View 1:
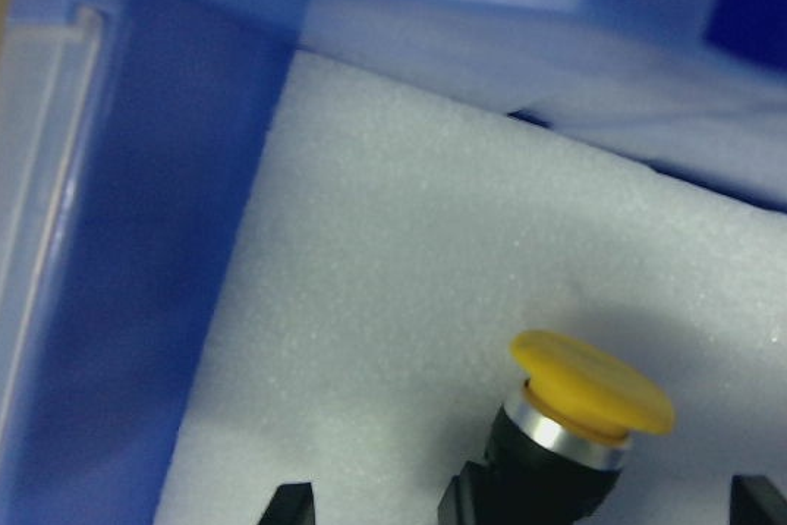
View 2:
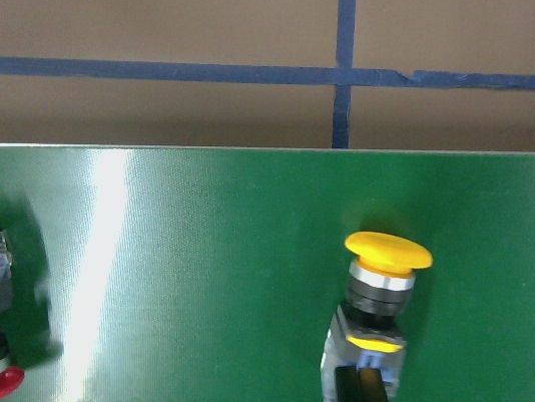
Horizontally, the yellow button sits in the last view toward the right.
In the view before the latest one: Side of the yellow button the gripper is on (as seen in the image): left
